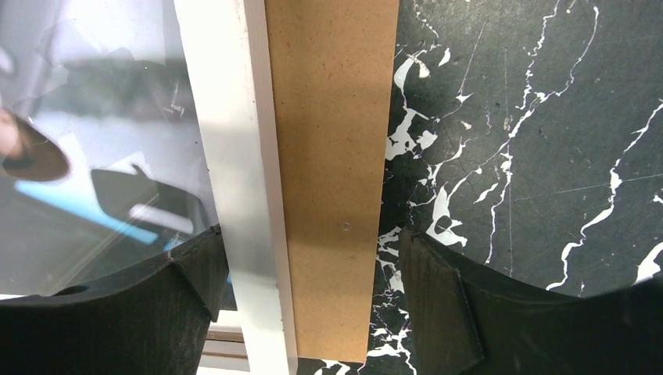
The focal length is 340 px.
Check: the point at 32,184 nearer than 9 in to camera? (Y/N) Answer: Y
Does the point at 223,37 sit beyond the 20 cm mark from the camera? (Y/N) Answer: N
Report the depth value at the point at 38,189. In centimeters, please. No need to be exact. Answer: About 16 cm.
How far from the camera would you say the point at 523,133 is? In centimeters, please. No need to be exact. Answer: Depth: 13 cm.
